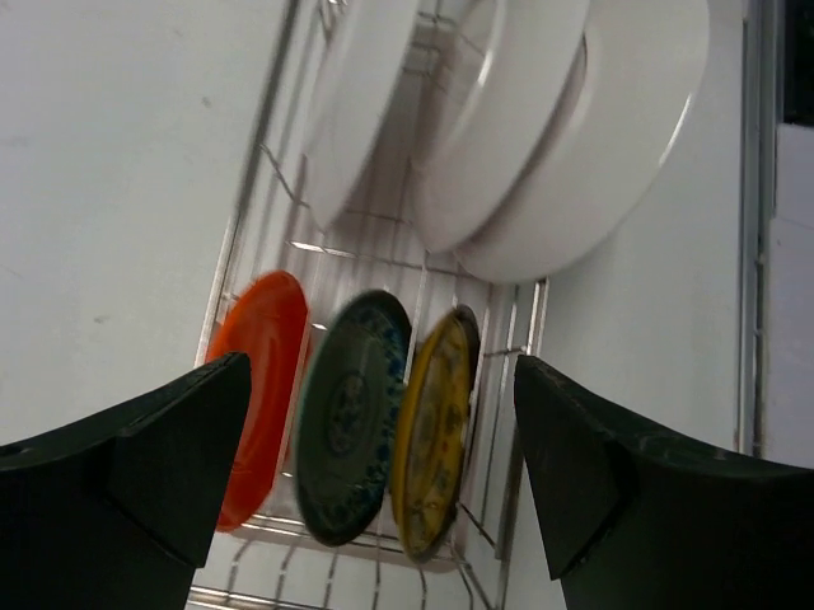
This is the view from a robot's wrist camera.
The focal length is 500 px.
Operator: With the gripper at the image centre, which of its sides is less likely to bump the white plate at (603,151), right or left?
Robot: left
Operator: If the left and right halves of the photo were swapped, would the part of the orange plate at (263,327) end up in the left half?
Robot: no
